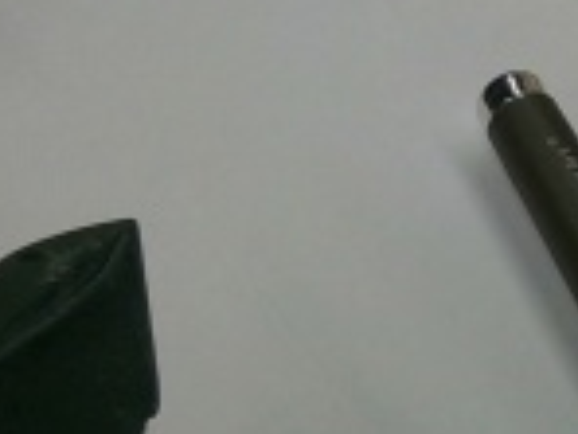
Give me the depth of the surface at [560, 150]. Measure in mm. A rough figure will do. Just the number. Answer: 185
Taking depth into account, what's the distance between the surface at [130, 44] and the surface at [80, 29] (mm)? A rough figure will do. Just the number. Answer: 20
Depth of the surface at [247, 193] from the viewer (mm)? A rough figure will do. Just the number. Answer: 223
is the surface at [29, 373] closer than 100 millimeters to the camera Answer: yes
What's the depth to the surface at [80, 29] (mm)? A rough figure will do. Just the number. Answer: 281
